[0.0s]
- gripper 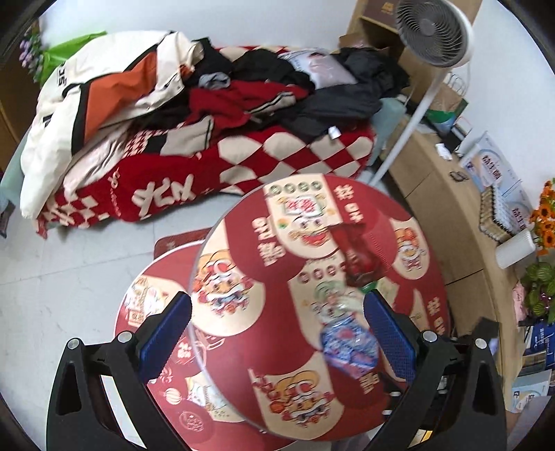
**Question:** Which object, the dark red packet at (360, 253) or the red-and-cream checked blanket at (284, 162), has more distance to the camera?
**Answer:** red-and-cream checked blanket

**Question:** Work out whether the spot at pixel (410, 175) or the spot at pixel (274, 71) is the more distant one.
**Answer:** spot at pixel (410, 175)

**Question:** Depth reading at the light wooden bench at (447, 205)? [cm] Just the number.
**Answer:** 62.7

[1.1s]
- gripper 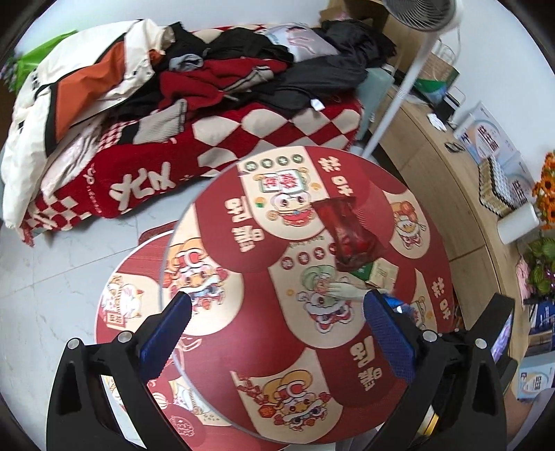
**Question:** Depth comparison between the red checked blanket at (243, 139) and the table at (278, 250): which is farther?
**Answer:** red checked blanket

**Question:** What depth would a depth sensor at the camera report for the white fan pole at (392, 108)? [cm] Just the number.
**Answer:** 65.2

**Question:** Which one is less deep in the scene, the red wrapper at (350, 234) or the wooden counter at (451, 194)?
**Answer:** red wrapper

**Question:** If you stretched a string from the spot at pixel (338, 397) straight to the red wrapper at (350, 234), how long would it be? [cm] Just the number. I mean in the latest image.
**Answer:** 27.2

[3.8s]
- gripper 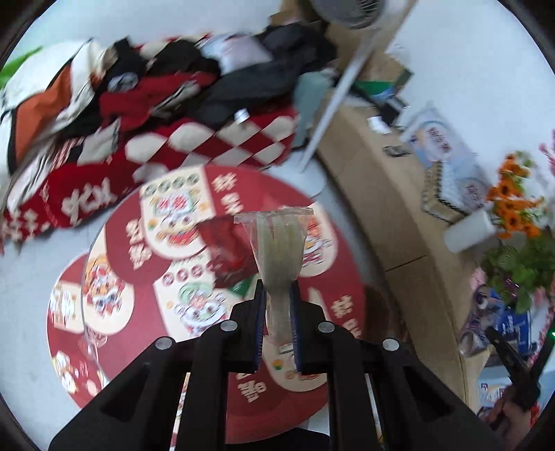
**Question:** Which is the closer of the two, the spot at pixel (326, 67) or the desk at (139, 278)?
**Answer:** desk at (139, 278)

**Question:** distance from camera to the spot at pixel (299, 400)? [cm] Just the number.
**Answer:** 30.8

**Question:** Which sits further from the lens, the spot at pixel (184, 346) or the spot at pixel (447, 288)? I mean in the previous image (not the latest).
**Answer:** spot at pixel (447, 288)

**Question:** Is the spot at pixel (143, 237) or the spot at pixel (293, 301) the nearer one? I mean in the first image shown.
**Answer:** spot at pixel (293, 301)

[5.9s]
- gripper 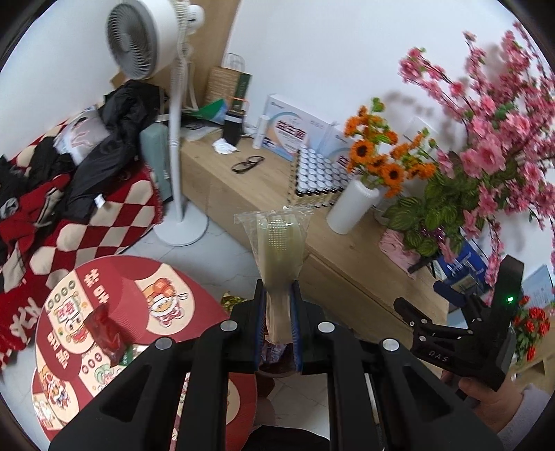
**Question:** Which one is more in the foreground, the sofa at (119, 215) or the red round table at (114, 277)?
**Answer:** red round table

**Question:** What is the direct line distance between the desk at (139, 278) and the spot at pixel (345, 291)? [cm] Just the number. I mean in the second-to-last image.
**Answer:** 40.9

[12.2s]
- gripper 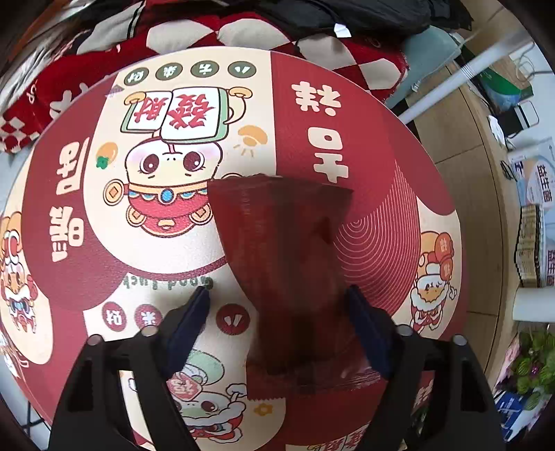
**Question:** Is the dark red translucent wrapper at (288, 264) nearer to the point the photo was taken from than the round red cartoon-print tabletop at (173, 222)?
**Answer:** yes

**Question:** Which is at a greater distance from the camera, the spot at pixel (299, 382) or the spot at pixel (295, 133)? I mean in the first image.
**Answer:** spot at pixel (295, 133)

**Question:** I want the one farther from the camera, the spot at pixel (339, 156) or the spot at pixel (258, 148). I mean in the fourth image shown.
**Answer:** spot at pixel (258, 148)

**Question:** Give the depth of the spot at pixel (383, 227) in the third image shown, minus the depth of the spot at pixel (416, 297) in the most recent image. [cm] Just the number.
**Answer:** 54.7

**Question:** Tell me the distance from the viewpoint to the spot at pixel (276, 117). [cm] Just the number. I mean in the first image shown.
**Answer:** 69.3

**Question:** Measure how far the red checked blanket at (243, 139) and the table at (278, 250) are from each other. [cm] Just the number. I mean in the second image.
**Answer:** 48.0

